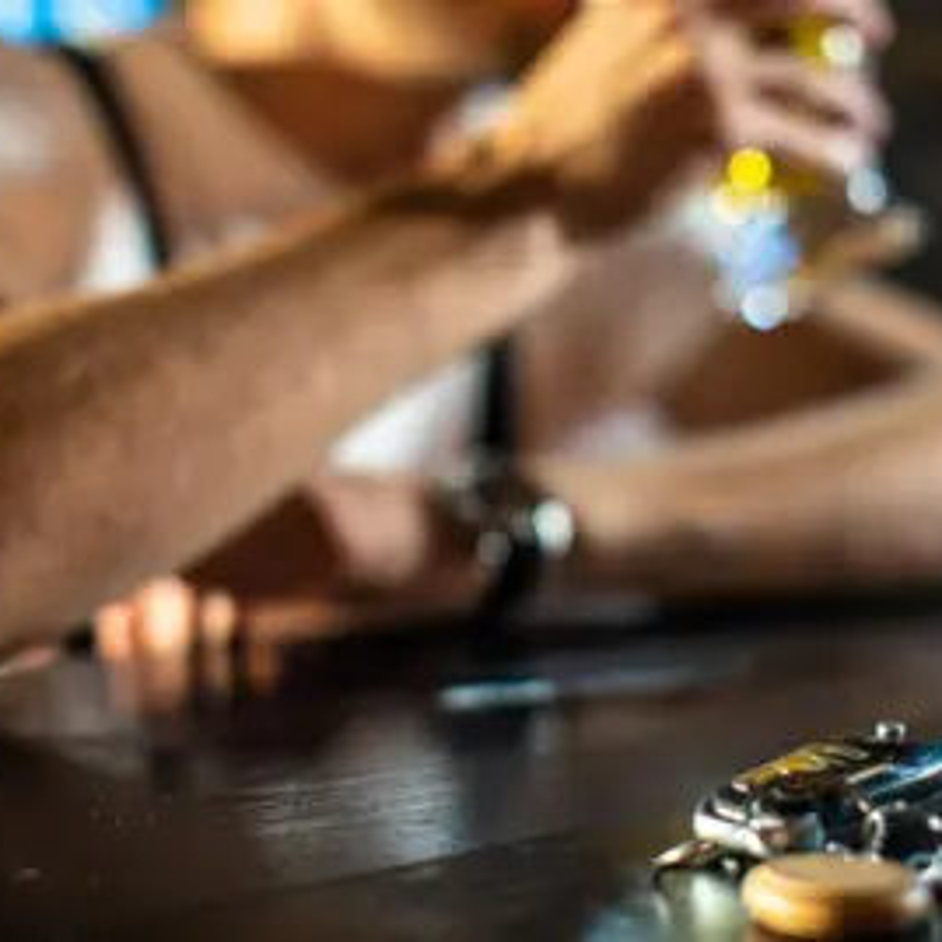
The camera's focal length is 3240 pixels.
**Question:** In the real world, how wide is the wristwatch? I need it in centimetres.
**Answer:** 3.5 cm

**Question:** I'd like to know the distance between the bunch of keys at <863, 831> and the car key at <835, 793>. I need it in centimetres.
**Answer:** 1.4 cm

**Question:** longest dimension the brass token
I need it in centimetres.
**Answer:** 4.2 cm

